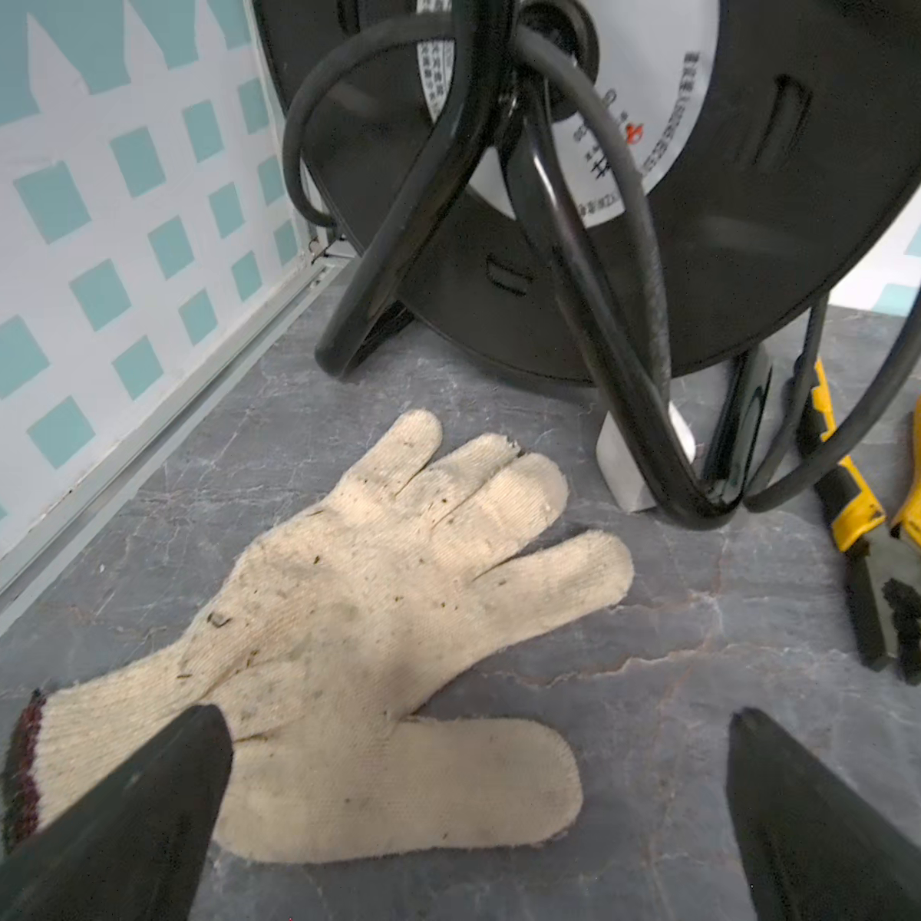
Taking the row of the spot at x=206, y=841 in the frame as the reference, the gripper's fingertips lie above it.
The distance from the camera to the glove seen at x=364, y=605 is 197 mm.
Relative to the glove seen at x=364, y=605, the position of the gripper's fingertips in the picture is lower.
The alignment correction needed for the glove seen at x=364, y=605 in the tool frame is 39 mm left and 52 mm down.
